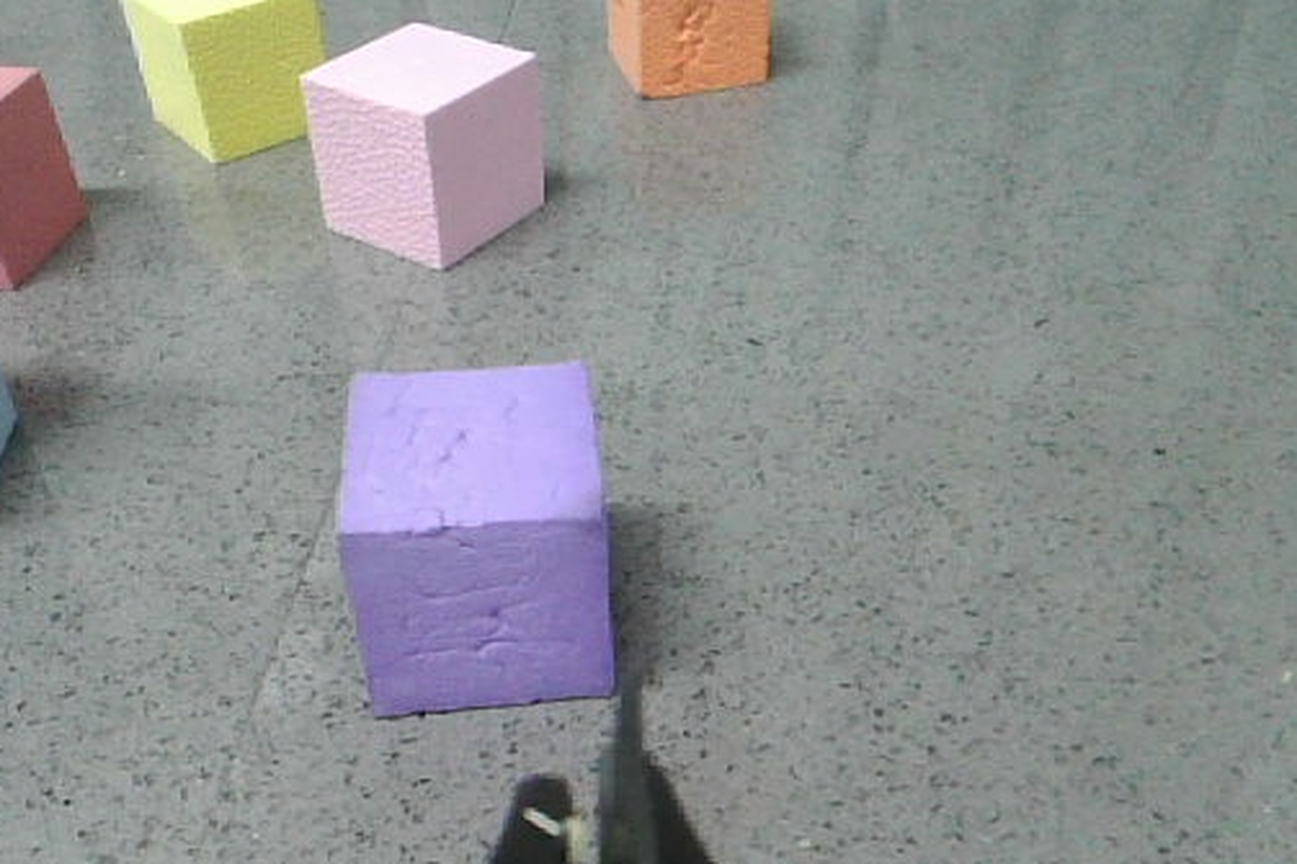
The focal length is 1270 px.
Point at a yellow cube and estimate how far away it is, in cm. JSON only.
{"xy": [223, 52], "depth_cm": 51.8}
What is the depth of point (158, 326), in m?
0.446
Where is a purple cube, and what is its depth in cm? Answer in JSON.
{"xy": [475, 535], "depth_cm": 27.1}
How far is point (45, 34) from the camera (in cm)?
67.0
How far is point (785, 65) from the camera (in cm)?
59.2
